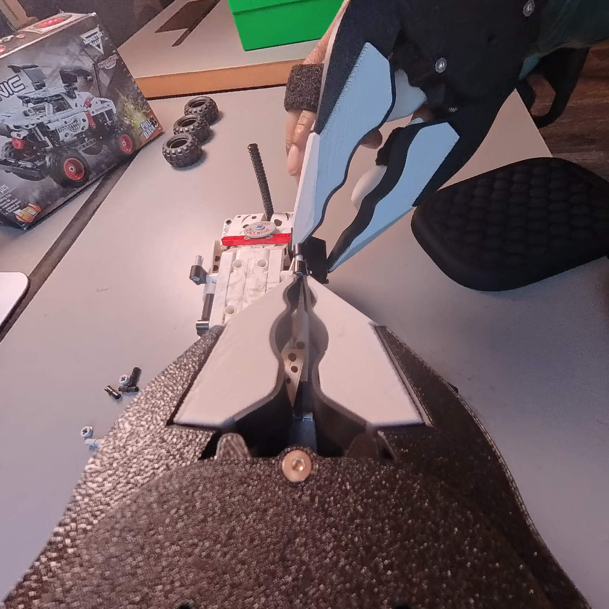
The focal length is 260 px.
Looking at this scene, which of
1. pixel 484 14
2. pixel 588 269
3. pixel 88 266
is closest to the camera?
pixel 484 14

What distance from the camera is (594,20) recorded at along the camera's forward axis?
0.167 m

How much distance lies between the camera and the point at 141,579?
39 mm

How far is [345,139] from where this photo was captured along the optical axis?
5.10 inches

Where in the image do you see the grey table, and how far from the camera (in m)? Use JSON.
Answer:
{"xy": [99, 263], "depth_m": 0.308}

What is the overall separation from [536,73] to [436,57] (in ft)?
3.595

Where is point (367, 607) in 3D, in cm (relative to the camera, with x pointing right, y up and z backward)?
(0.9, -4.3, -3.7)

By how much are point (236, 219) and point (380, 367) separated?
158mm

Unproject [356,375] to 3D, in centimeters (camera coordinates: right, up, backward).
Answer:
(1.6, -2.1, -7.7)

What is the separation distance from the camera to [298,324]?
14.5 centimetres

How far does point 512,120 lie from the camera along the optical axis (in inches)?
13.26

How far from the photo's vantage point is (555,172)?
0.841 feet

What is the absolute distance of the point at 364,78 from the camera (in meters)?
0.119

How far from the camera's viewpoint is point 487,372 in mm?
194

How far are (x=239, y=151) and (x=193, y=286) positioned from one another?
0.797ft

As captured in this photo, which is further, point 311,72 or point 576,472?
point 576,472

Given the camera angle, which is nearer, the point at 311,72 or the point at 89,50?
the point at 311,72

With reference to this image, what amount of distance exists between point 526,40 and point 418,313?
0.553 ft
